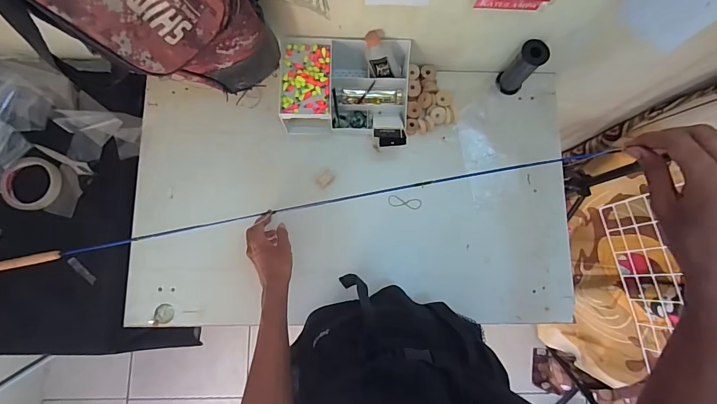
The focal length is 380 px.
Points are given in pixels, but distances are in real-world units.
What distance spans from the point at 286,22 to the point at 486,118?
42.0 cm

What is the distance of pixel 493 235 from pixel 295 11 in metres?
0.527

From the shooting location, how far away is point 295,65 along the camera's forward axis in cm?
67.5

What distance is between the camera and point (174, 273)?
27.17 inches

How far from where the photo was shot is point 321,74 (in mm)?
672

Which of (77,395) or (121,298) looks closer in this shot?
(121,298)

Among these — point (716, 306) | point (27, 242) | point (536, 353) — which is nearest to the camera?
point (716, 306)

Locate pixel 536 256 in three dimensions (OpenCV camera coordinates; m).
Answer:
(0.339, 0.103, 0.723)

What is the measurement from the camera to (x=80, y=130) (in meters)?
0.700

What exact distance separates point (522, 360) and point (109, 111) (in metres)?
1.448

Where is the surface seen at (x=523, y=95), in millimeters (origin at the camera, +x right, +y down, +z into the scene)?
(334, -215, 770)

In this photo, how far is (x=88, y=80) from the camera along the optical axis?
1.421 ft

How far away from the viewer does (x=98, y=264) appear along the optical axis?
2.219ft

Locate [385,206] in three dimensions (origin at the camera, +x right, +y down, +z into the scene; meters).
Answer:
(0.050, 0.008, 0.724)

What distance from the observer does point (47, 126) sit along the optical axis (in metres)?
0.701

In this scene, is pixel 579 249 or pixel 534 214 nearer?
pixel 534 214

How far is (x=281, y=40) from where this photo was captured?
662 mm

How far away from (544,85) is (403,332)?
0.582m

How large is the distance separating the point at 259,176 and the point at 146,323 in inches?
13.00

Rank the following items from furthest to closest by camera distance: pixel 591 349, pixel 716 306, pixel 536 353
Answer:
1. pixel 536 353
2. pixel 591 349
3. pixel 716 306

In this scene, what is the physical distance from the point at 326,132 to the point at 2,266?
0.605 metres

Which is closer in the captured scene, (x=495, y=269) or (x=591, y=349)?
(x=495, y=269)

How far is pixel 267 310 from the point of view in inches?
21.51
